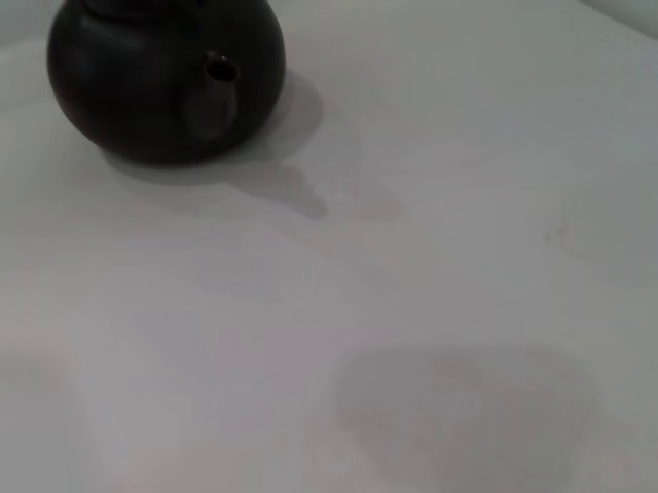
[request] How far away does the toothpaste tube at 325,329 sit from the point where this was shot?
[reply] The camera can't see the toothpaste tube from here.
